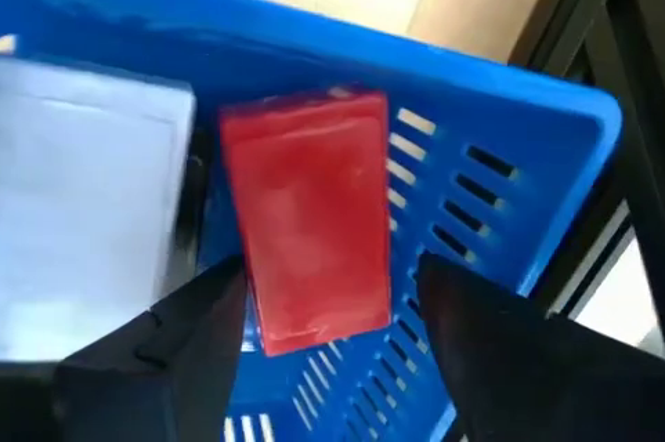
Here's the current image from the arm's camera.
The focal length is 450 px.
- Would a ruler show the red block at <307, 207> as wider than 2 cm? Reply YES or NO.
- YES
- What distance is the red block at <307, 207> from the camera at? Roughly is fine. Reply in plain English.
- Roughly 10 cm.
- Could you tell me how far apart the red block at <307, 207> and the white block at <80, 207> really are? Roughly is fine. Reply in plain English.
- Best guess: 5 cm.
